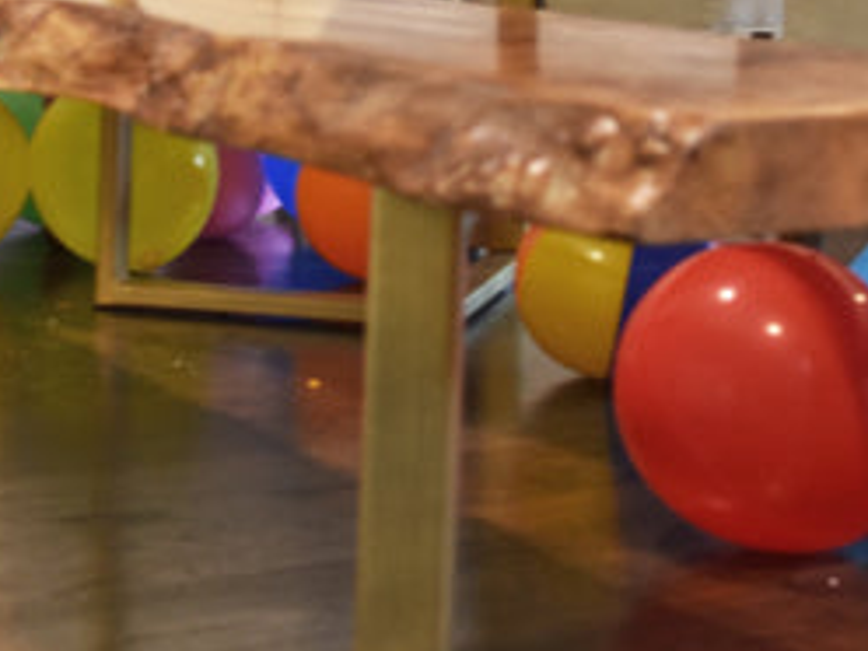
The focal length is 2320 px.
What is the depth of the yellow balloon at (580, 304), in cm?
217.0
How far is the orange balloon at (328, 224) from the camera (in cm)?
257.4
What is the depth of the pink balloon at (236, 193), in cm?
288.8
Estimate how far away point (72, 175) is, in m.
2.621
